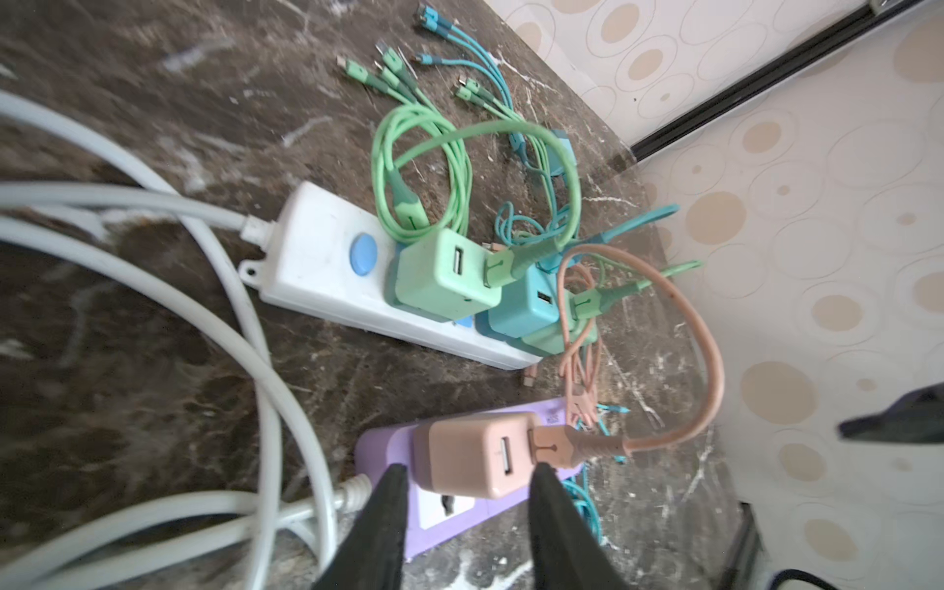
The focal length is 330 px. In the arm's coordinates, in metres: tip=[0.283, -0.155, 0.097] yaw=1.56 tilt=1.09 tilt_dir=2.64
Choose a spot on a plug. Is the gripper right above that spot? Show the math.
Plug: at (473, 453)
Going straight down, the gripper lands at: (341, 476)
Gap right in the image: about 0.023 m
Gap up in the image: about 0.008 m
Image right, in the arm's axes = (cos(yaw), sin(yaw)) = (cos(1.56), sin(1.56)) = (0.011, 1.000)
Image up, in the arm's axes = (-sin(yaw), cos(yaw)) = (-1.000, 0.011)
Move = gap right * image right + gap up * image up = 0.023 * (0.011, 1.000) + 0.008 * (-1.000, 0.011) = (-0.008, 0.023) m
Goal = tip + move = (0.283, -0.155) + (-0.008, 0.023) = (0.275, -0.132) m
Length of the move = sqrt((-0.008)^2 + 0.023^2) = 0.024 m
Lined up (within 0.02 m)? 0.024 >= 0.02, so no
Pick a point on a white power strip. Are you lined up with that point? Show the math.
White power strip: at (306, 279)
Going straight down, the gripper lands at: (341, 476)
Gap right in the image: about -0.037 m
Gap up in the image: about 0.072 m
Image right, in the arm's axes = (cos(yaw), sin(yaw)) = (cos(1.56), sin(1.56)) = (0.011, 1.000)
Image up, in the arm's axes = (-sin(yaw), cos(yaw)) = (-1.000, 0.011)
Move = gap right * image right + gap up * image up = -0.037 * (0.011, 1.000) + 0.072 * (-1.000, 0.011) = (-0.072, -0.036) m
Goal = tip + move = (0.283, -0.155) + (-0.072, -0.036) = (0.211, -0.191) m
Length of the move = sqrt((-0.072)^2 + (-0.036)^2) = 0.080 m
Lined up (within 0.02 m)? 0.080 >= 0.02, so no
